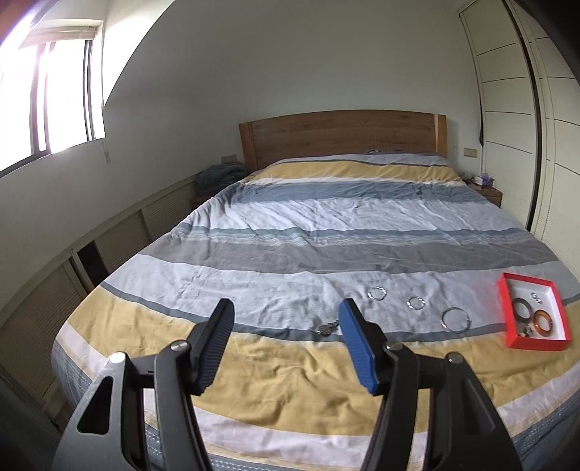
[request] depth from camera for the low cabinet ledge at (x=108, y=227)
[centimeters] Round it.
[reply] Somewhere near 107 centimeters.
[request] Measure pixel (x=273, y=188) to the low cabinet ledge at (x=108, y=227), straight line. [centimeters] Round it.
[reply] Somewhere around 111 centimeters.
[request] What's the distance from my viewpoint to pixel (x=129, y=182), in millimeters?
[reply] That's 1196 millimeters.
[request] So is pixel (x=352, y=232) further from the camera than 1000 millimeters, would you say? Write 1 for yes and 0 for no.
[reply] 0
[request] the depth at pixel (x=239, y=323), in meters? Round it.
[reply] About 0.42 meters.
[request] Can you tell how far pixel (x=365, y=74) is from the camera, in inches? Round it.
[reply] It's roughly 56 inches from the lens.
